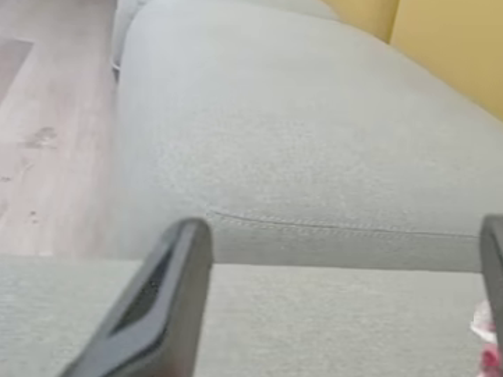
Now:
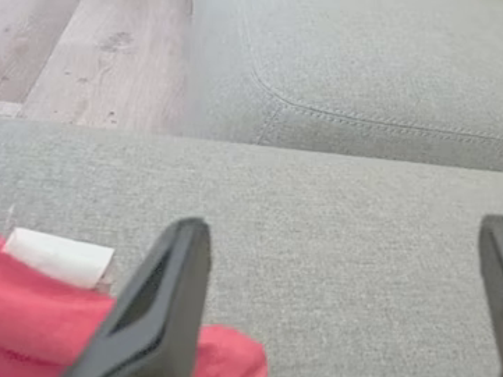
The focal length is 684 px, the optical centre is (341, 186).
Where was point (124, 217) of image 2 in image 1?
[9, 361]
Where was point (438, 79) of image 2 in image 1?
[347, 177]
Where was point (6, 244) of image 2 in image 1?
out of view
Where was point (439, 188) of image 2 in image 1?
[336, 299]
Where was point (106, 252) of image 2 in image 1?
out of view
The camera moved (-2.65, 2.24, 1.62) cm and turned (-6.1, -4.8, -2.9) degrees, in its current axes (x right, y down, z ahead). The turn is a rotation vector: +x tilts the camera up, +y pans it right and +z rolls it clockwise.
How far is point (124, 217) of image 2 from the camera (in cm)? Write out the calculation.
Same point in image 1: (9, 361)
Lens distortion: small
With the camera's turn undone = (9, 361) rotated by (6.1, 4.8, 2.9) degrees = (77, 266)
Disparity in y = 266 - 217 = 49 px
Pixels from centre = 266 - 186 = 80 px
Depth = (focal length × move down - pixels from centre × move ahead) / disparity = (684 × 2.24 - 80 × 1.62) / 49 = (1532.16 - 129.6) / 49 = 1402.56 / 49 = 28.6 cm
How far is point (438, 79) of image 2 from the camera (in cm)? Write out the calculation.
Same point in image 1: (347, 177)
Lens distortion: small
With the camera's turn undone = (347, 177) rotated by (6.1, 4.8, 2.9) degrees = (407, 105)
Disparity in x = 407 - 438 = -31 px
Pixels from centre = 407 - 341 = 66 px
Depth = (focal length × move right - pixels from centre × move ahead) / disparity = (684 × (-2.65) - 66 × 1.62) / (-31) = (-1812.6 - 106.92) / (-31) = -1919.52 / (-31) = 61.9 cm
